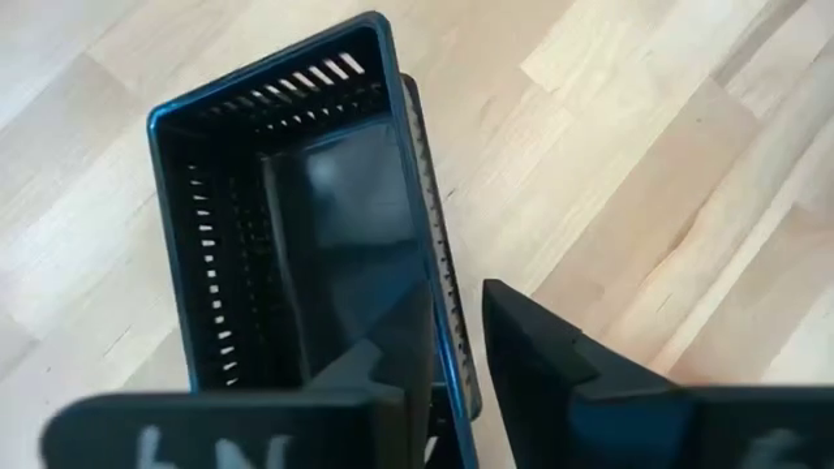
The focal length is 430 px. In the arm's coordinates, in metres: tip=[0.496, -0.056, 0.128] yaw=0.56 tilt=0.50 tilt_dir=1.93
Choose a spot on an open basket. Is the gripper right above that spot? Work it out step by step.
Open basket: at (314, 222)
Spot straight below the gripper: (408, 297)
Gap right in the picture ≈ -0.051 m
Gap up in the picture ≈ 0.039 m
Picture right, in the arm's axes = (cos(yaw), sin(yaw)) = (cos(0.56), sin(0.56)) = (0.847, 0.531)
Picture up, in the arm's axes = (-sin(yaw), cos(yaw)) = (-0.531, 0.847)
Move = gap right * picture right + gap up * picture up = -0.051 * (0.847, 0.531) + 0.039 * (-0.531, 0.847) = (-0.064, 0.006) m
Target = tip + move = (0.496, -0.056) + (-0.064, 0.006) = (0.432, -0.050) m
Length of the move = sqrt((-0.064)^2 + 0.006^2) = 0.064 m
Lined up (within 0.02 m)? 0.064 >= 0.02, so no
